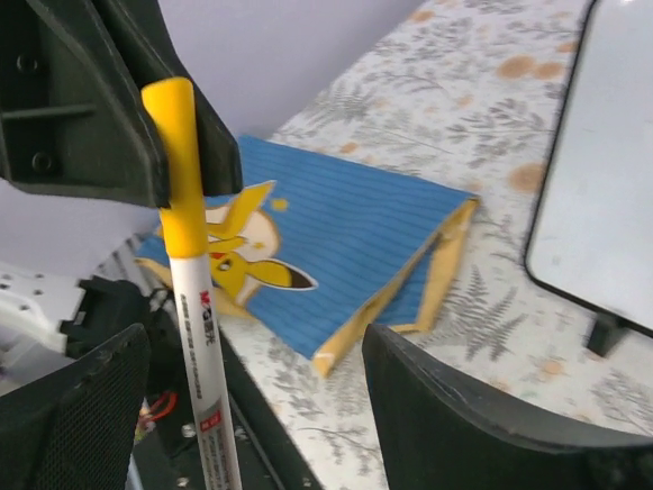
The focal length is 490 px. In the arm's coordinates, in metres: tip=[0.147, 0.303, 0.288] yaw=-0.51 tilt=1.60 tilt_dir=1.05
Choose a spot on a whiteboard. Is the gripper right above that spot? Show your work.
Whiteboard: at (632, 229)
Spot straight below the gripper: (258, 334)
Error right in the image: about 0.161 m
Error up in the image: about 0.146 m
Image right, in the arm's axes = (cos(yaw), sin(yaw)) = (cos(-0.51), sin(-0.51)) = (0.873, -0.488)
Image up, in the arm's axes = (-sin(yaw), cos(yaw)) = (0.488, 0.873)
Move = error right * image right + error up * image up = 0.161 * (0.873, -0.488) + 0.146 * (0.488, 0.873) = (0.212, 0.049) m
New position = tip + move = (0.147, 0.303) + (0.212, 0.049) = (0.359, 0.352) m
Length of the move = sqrt(0.212^2 + 0.049^2) = 0.218 m
Lined up (within 0.02 m)? 0.218 >= 0.02, so no
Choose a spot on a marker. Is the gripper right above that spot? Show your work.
Marker: at (168, 94)
Spot straight below the gripper: (258, 334)
Error right in the image: about 0.018 m, after correcting for the viewing angle (in raw pixels, the point is left of the landing spot)
Error up in the image: about 0.018 m
Image right, in the arm's axes = (cos(yaw), sin(yaw)) = (cos(-0.51), sin(-0.51)) = (0.873, -0.488)
Image up, in the arm's axes = (-sin(yaw), cos(yaw)) = (0.488, 0.873)
Move = error right * image right + error up * image up = 0.018 * (0.873, -0.488) + 0.018 * (0.488, 0.873) = (0.024, 0.007) m
New position = tip + move = (0.147, 0.303) + (0.024, 0.007) = (0.171, 0.310) m
Length of the move = sqrt(0.024^2 + 0.007^2) = 0.025 m
Lined up (within 0.02 m)? 0.025 >= 0.02, so no
